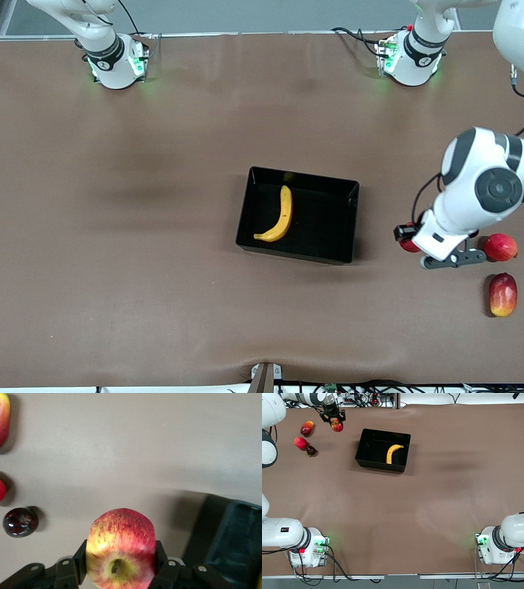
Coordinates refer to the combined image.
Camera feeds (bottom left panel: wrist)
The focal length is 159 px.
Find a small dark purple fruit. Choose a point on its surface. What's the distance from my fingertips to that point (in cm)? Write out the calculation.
Where the fingertips would meet: pixel (122, 552), depth ≈ 16.4 cm
Small dark purple fruit: pixel (19, 522), depth ≈ 30.5 cm
Ahead = object depth − fingertip depth = 30.5 − 16.4 = 14.1 cm
Right of the fingertips ≈ -20.8 cm
Down from the fingertips ≈ -0.4 cm
Straight-line distance = √(ahead² + right² + down²) = √(14.1² + (-20.8)² + (-0.4)²) = 25.1 cm
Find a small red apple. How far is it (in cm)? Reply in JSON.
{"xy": [121, 550], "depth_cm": 12.3}
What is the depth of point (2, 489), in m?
0.319
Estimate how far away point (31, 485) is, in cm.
33.9
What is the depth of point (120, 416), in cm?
30.4
